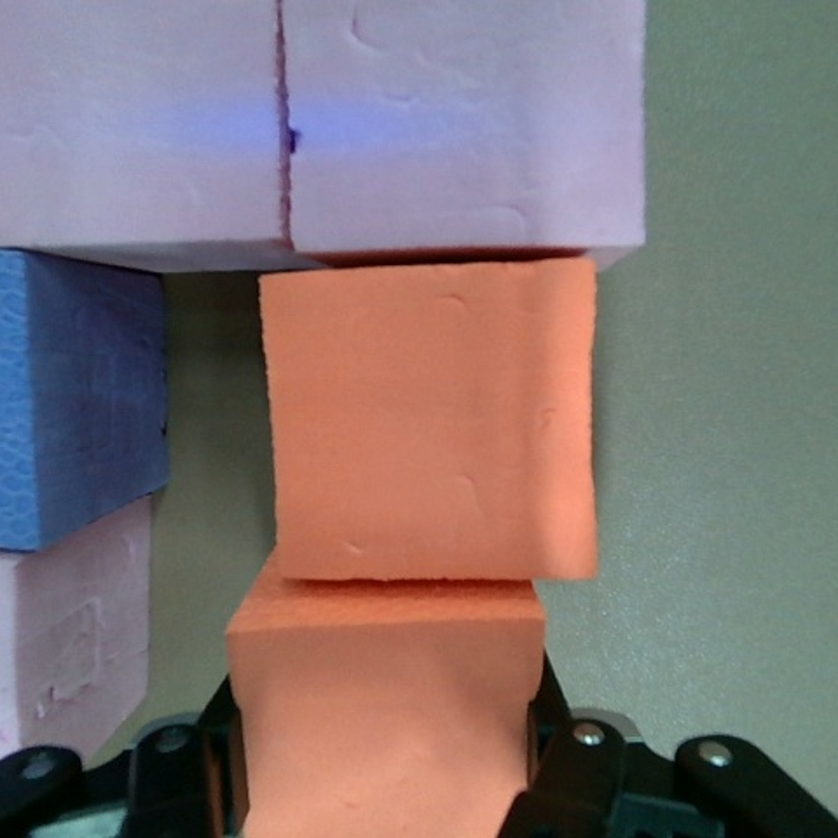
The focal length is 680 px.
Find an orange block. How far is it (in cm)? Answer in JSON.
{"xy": [384, 706], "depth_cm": 12.4}
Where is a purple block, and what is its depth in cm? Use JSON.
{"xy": [20, 393], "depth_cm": 12.9}
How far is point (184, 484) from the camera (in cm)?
19.3
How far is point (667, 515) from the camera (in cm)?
18.3
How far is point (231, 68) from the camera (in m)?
0.118
